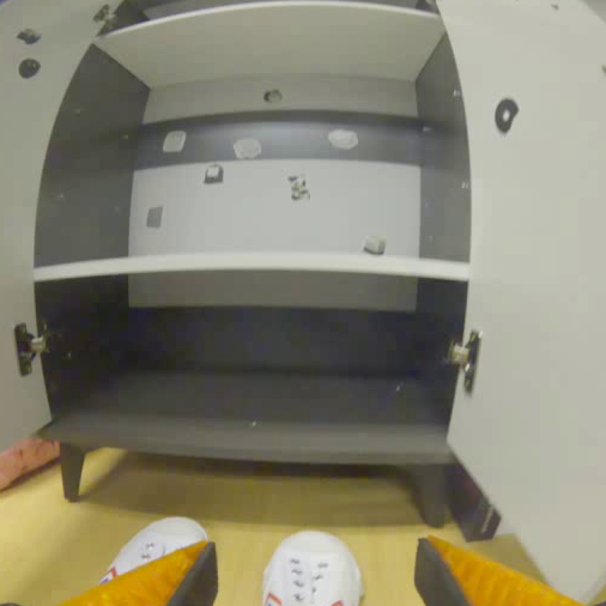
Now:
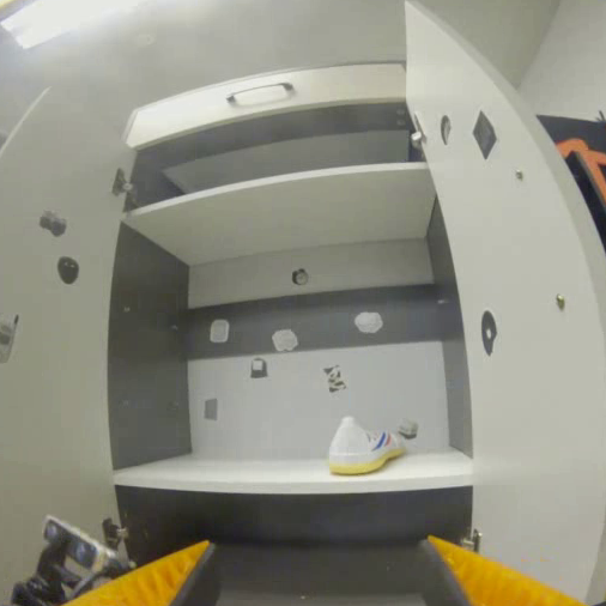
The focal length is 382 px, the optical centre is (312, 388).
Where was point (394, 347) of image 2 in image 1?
[368, 165]
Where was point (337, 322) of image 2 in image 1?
[308, 137]
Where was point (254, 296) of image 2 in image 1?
[219, 110]
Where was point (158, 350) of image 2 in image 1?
[103, 159]
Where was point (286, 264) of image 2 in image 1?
[260, 85]
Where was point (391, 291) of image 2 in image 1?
[371, 117]
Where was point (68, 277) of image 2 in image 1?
[27, 73]
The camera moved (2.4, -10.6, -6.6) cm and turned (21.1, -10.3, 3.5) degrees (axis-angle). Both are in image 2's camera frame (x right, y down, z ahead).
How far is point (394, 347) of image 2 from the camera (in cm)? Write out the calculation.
Match in image 1: (368, 165)
Lens distortion: too large to triangulate
Depth ~ 68.8 cm
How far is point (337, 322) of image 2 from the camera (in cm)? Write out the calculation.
Match in image 1: (308, 137)
Lens distortion: too large to triangulate
Depth ~ 70.6 cm
